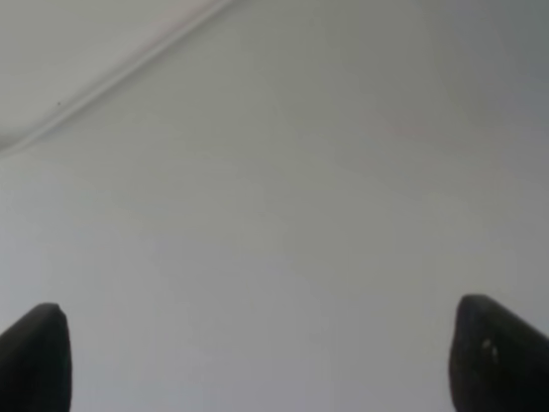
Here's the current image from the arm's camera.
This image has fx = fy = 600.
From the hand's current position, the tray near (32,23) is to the left.
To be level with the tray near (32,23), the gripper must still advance 13.9 centimeters.
